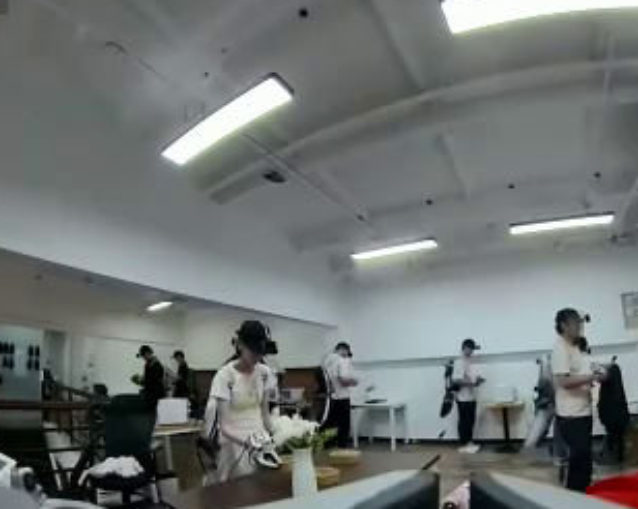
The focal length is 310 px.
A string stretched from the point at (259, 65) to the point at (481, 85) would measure 1.89 m.
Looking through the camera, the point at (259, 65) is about 2.81 m away.
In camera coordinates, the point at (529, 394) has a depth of 3.58 m.
